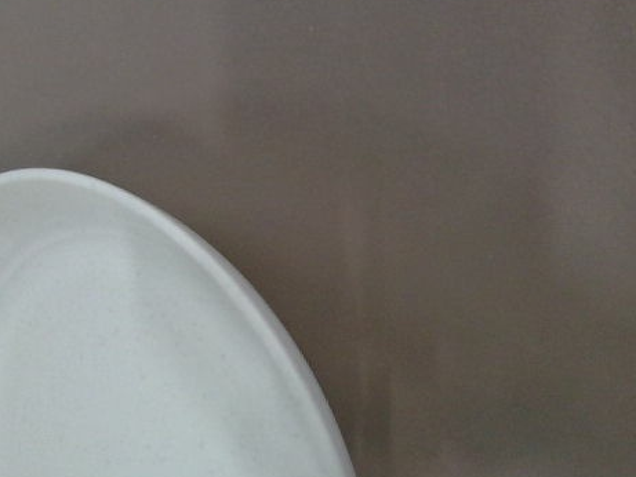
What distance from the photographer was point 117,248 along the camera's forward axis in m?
0.190

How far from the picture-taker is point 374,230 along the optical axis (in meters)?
0.168

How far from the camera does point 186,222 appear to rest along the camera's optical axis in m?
0.191

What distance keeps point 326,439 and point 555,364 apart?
59 millimetres

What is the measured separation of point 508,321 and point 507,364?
0.011 meters

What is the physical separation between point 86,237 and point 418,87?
0.109 m

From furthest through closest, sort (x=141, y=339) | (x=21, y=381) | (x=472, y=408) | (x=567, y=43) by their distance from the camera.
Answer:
(x=21, y=381) → (x=141, y=339) → (x=472, y=408) → (x=567, y=43)

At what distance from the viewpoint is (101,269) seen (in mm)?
195

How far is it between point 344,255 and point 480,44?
0.063 m

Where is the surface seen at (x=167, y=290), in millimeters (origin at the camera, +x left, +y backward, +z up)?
(44, -185, -15)

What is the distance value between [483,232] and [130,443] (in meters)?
0.128

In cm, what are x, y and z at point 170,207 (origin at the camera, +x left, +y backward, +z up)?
(4.5, -19.2, 0.9)

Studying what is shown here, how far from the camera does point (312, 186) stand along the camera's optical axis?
173 mm

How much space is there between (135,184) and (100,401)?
72mm

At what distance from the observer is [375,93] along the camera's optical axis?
0.162 metres

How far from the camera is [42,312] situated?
0.210 metres

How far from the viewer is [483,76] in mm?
151

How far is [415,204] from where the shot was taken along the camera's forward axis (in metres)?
0.162

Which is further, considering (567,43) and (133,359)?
(133,359)

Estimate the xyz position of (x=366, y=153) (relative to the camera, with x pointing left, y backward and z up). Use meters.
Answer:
(-0.012, -0.165, 0.022)

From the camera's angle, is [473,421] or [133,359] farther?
[133,359]

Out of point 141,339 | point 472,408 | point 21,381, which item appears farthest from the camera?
point 21,381

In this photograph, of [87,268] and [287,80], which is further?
[87,268]
